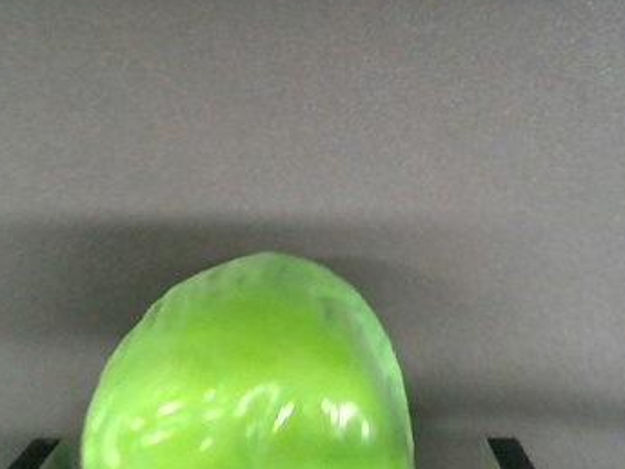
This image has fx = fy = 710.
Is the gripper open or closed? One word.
Open
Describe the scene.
A shiny, bright green rounded object sits at the bottom of the view against a plain grey surface. Soft shadows fall across the surface, and small dark tips, likely the gripper's fingers, show at the lower left and lower right edges.
Estimate depth: the apple near (249, 459). Tell me briefly.
It's about 4.5 inches away.
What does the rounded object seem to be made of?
Its glossy, smooth surface looks like plastic, though it could be a waxy-skinned fruit or vegetable.
